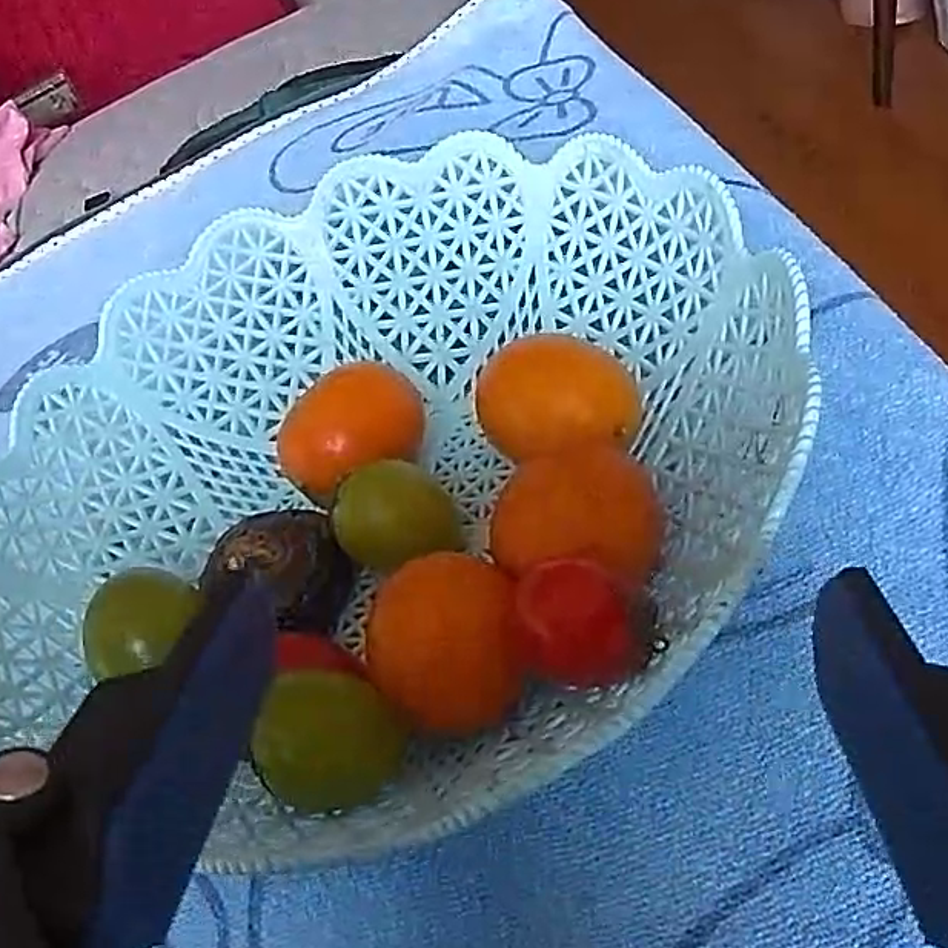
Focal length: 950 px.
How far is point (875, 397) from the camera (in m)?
0.228
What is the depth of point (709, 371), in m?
0.222
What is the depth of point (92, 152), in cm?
187.9
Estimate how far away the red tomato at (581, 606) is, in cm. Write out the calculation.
Actual size ≈ 2.4 cm
Endpoints: (581, 558), (581, 687)
Size in pixels = 687 − 558 = 129 px
Distance = focal length × actual size ÷ size in pixels = 950 × 2.4 ÷ 129 = 17.7 cm
